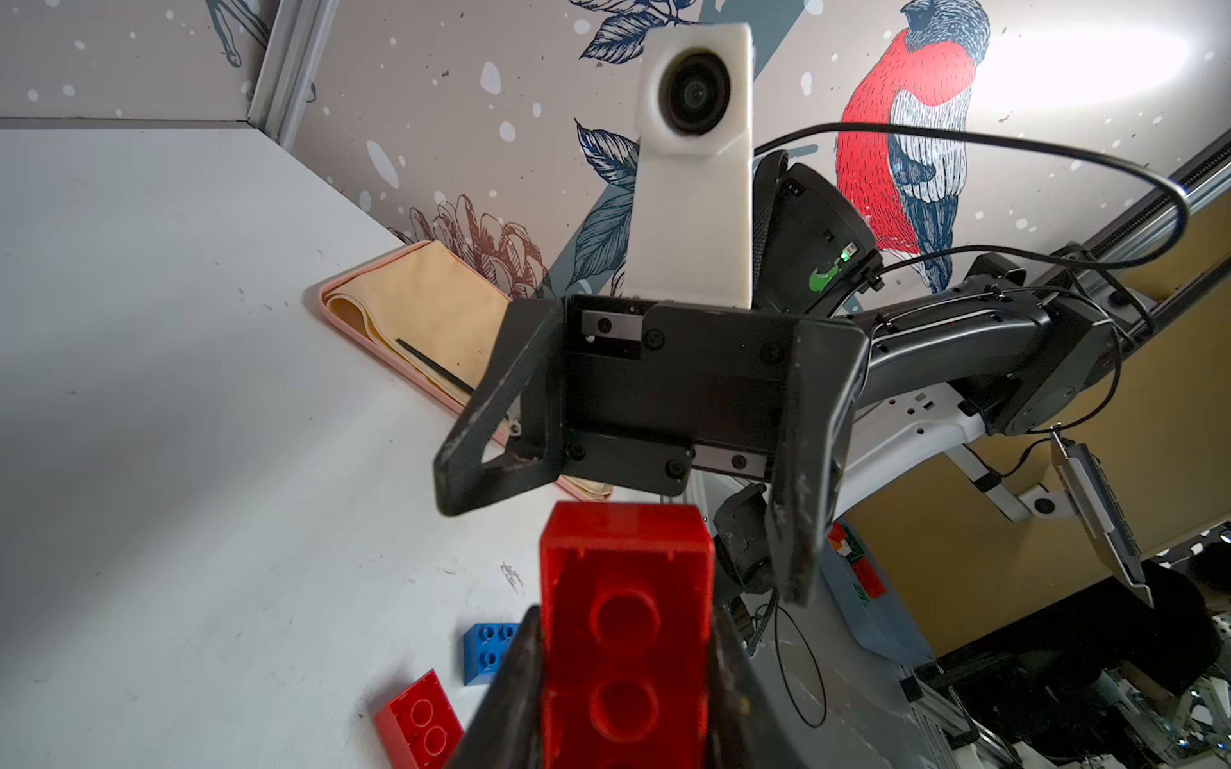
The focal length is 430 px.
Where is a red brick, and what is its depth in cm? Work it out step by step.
Position in the image: (625, 618)
Edge pixels: (542, 635), (710, 635)
Apparent size = 710 - 542 = 168 px
True size ≈ 3.0 cm
Depth = focal length * true size / apparent size = 430 * 3.0 / 168 = 7.7 cm
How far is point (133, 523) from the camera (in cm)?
24.5
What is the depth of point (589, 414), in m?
0.164
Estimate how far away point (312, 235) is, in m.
0.505
